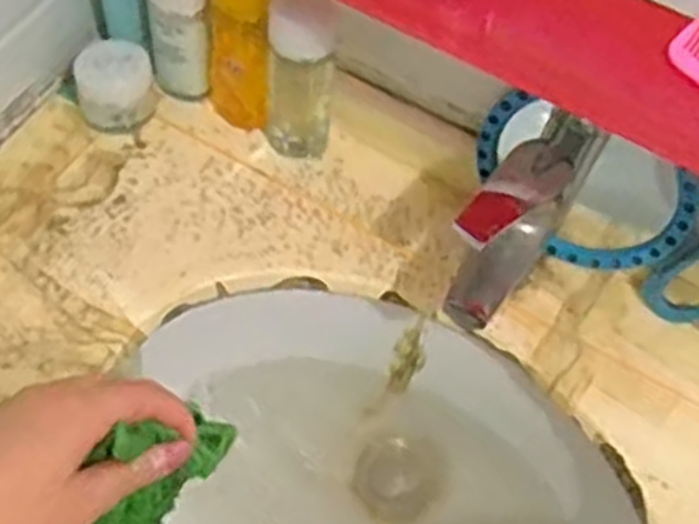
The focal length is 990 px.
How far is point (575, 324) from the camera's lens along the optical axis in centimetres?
74.3

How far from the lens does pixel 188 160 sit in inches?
31.54

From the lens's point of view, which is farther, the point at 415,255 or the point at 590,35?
the point at 415,255

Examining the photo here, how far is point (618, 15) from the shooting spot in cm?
58.7

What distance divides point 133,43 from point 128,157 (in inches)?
3.68

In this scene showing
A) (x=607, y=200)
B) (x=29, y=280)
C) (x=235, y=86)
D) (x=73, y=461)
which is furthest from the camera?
(x=607, y=200)

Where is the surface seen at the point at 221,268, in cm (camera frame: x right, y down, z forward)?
(-9.7, 0.5, 74.6)

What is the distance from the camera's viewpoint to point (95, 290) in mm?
727

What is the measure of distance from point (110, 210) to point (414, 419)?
0.997 feet

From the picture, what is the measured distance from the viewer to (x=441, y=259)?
762 mm

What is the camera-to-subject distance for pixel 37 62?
2.611 feet

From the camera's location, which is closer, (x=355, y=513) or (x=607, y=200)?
(x=355, y=513)

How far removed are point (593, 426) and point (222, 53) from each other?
0.40 metres

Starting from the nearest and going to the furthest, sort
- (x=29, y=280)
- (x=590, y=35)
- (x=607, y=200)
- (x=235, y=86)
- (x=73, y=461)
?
(x=73, y=461) → (x=590, y=35) → (x=29, y=280) → (x=235, y=86) → (x=607, y=200)

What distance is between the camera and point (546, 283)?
0.76 m

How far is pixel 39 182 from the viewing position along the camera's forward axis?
0.78 metres

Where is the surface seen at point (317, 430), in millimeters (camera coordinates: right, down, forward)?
(-27, 141, 829)

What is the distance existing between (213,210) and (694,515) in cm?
40.9

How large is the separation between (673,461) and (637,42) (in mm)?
293

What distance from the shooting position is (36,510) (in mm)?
411

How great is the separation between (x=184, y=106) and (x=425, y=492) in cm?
37.9

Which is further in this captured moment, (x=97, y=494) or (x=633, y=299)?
(x=633, y=299)

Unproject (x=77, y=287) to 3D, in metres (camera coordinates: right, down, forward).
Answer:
(-0.201, 0.019, 0.726)
